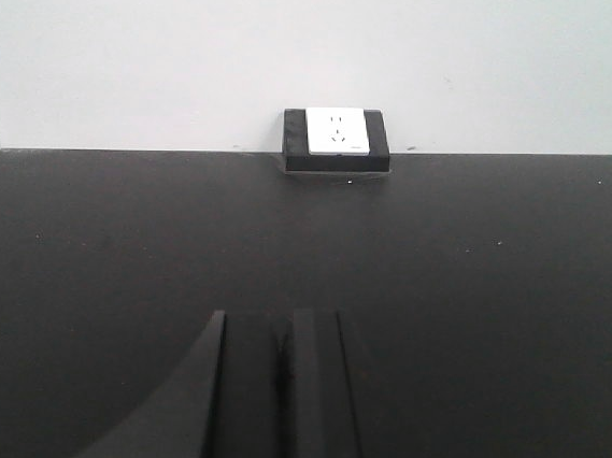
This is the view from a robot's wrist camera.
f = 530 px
(1) distance from camera to the surface at <12, 131>?
A: 1196 mm B: 478 mm C: 302 mm D: 756 mm
Solution: D: 756 mm
(2) Could you estimate how far the surface at <189, 433> is from the camera?
A: 162 mm B: 77 mm
Solution: B: 77 mm
(3) Who is nearer to the camera, the surface at <328, 5> or the surface at <141, 369>?
A: the surface at <328, 5> B: the surface at <141, 369>
Solution: B: the surface at <141, 369>
(4) delta depth the surface at <371, 3> vs the surface at <578, 408>?
A: 267 mm B: 377 mm
Solution: B: 377 mm
(5) Could you estimate how far the surface at <60, 362> is from the camera?
A: 1480 mm B: 726 mm C: 3015 mm D: 357 mm
Solution: D: 357 mm
